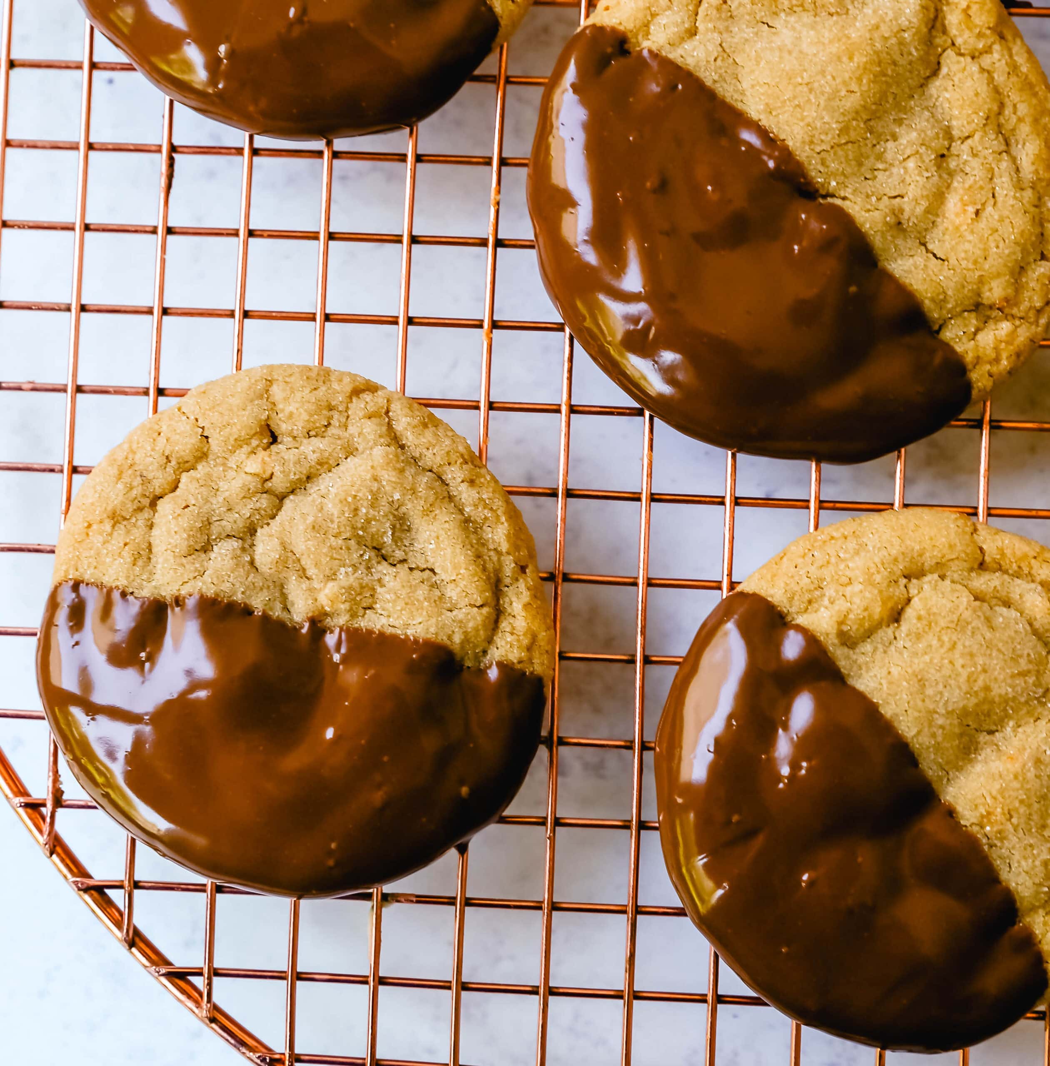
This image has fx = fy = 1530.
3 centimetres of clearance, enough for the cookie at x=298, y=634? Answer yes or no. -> No.
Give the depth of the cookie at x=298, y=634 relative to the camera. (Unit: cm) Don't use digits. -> Twenty-three centimetres.
